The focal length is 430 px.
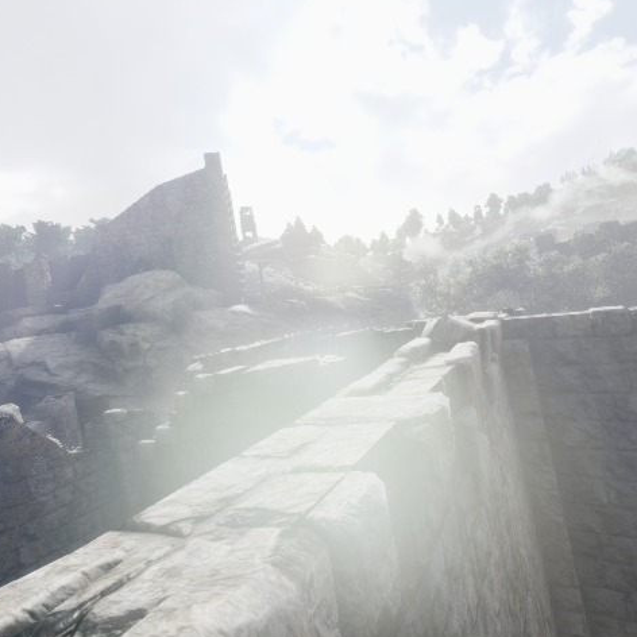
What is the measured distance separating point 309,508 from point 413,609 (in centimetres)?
104

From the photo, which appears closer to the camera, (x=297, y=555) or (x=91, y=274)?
(x=297, y=555)

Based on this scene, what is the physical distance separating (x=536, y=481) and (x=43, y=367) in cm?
2777

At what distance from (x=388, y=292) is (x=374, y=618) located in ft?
129

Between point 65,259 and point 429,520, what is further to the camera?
point 65,259

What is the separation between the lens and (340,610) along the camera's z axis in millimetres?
1191

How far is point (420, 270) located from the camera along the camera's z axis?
72614 millimetres

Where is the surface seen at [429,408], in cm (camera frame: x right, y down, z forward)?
(55, 44, 211)

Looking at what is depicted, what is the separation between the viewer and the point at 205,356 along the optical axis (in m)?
14.2

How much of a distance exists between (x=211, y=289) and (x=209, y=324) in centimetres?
577

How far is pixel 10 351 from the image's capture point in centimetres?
2696

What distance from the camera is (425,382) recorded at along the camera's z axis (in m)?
2.80

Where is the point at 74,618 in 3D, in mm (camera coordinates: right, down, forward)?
(-524, 647, 969)

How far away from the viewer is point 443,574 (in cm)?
234

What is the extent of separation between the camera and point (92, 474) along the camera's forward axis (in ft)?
35.0

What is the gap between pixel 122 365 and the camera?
26229 millimetres

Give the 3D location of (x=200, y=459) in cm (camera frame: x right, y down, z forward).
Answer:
(-272, 325, 1018)

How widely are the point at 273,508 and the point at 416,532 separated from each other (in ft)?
3.38

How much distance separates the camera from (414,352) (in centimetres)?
380

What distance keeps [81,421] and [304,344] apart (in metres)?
15.1

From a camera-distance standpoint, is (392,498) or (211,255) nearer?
(392,498)

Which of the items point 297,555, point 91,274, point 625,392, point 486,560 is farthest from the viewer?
point 91,274

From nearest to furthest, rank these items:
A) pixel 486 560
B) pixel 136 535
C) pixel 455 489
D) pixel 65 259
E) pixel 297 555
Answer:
pixel 297 555
pixel 136 535
pixel 455 489
pixel 486 560
pixel 65 259
